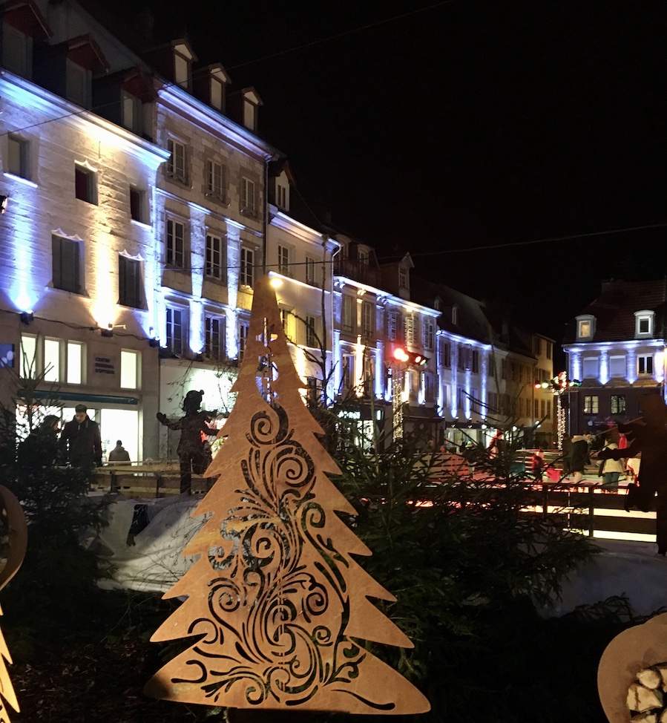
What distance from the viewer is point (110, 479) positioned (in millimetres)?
12273

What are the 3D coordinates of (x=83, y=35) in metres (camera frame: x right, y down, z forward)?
(-6.93, -9.03, 22.55)

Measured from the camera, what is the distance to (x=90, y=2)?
84.8 feet

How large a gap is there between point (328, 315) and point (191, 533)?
29655mm

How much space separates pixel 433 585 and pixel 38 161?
19390mm

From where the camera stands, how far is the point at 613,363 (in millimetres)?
50906

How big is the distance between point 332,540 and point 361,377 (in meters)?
2.65

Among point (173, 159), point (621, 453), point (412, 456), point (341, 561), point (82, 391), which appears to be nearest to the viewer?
point (341, 561)

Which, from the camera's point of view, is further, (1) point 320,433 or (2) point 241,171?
(2) point 241,171

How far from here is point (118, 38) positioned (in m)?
25.4

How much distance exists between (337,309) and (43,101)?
1923 cm

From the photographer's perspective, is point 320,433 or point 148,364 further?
point 148,364

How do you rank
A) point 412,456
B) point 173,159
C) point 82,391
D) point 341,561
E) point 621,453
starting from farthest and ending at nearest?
point 173,159 > point 82,391 > point 621,453 > point 412,456 > point 341,561

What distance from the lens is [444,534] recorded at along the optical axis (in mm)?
5289

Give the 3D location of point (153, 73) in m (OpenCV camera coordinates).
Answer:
(-5.55, -8.85, 25.05)

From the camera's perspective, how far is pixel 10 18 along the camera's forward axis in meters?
20.6

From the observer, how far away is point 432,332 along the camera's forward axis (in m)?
48.8

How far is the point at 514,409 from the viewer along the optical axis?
566 centimetres

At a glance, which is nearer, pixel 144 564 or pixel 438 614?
pixel 438 614

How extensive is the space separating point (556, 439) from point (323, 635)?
69.8 feet

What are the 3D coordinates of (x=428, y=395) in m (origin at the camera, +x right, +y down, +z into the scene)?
(5.63, 2.00, 48.28)

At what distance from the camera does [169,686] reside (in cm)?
462

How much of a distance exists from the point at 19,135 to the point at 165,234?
6.09 metres
